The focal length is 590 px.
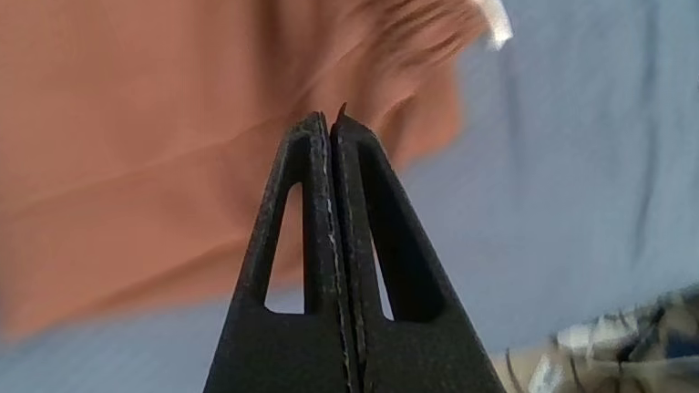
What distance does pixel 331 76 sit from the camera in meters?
0.29

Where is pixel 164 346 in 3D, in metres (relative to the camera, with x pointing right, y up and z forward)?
(-0.095, -0.077, 0.299)

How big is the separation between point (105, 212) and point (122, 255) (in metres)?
0.02

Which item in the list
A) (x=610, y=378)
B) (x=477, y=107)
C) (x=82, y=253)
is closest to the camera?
(x=82, y=253)

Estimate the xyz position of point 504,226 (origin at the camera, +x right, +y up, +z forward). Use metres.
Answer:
(0.096, -0.018, 0.390)

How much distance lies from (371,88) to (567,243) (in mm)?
194

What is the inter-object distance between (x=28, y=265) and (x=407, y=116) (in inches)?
7.94

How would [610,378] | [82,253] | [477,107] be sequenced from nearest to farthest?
[82,253], [477,107], [610,378]

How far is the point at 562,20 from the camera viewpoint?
1.244 ft

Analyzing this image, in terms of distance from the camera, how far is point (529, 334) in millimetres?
420

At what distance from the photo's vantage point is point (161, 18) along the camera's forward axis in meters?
0.26

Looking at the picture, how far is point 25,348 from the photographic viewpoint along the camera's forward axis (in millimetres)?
265

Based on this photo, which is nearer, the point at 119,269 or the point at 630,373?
the point at 119,269

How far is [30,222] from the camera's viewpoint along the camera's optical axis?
0.24 metres

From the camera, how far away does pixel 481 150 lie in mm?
371

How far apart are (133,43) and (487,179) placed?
0.739 feet

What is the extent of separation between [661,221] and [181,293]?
35.1 cm

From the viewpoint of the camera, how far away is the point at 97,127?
25.3cm

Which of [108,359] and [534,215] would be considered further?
[534,215]

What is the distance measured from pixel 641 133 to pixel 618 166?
0.03 m

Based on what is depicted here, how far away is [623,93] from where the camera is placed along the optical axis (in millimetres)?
413

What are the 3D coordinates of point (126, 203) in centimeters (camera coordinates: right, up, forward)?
(-10.4, -0.4, 26.5)
